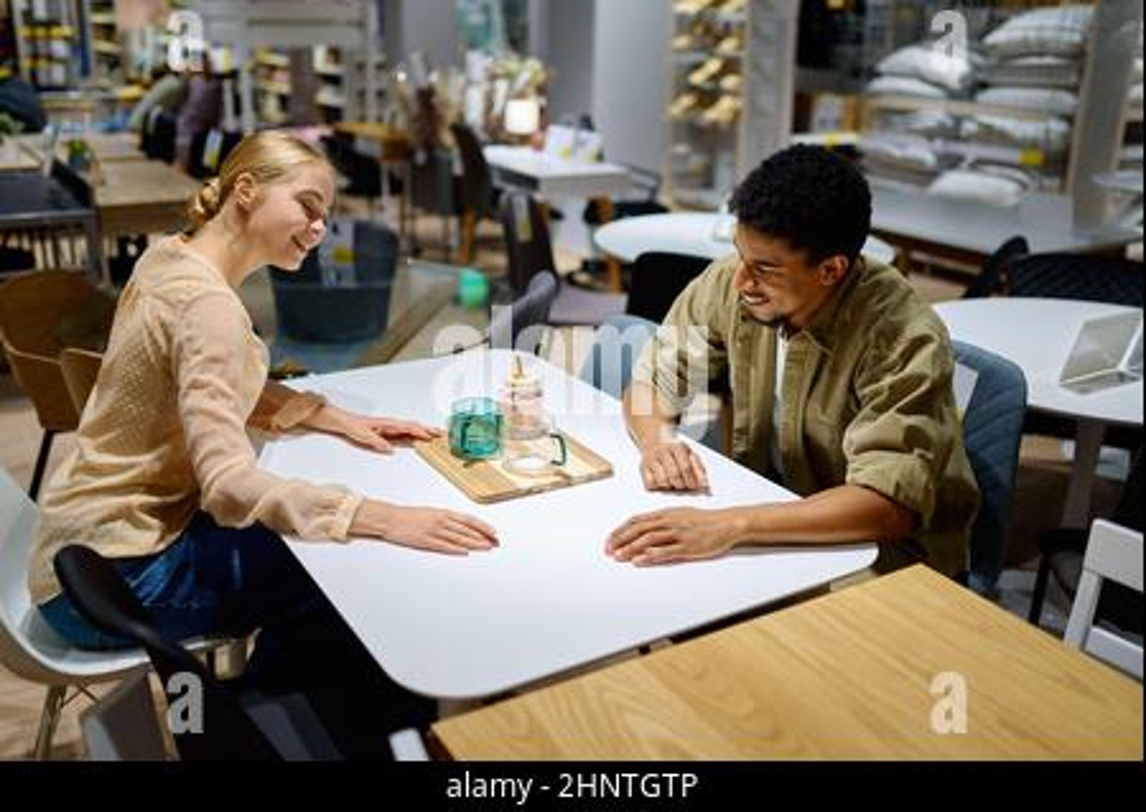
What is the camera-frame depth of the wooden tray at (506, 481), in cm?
175.4
